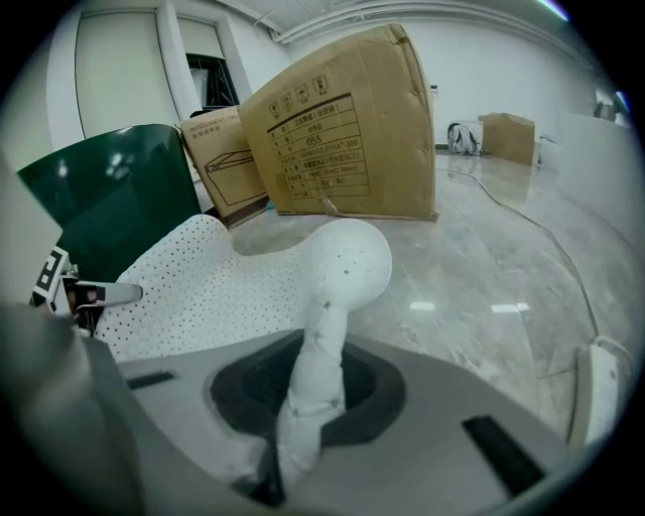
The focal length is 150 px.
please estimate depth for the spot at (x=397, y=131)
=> The depth is 9.0 inches.
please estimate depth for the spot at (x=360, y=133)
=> The depth is 10.6 inches.
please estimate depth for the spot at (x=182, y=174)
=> The depth is 16.8 inches.
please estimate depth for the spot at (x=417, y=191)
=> The depth is 11.4 inches.
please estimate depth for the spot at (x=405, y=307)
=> The depth is 7.2 inches.
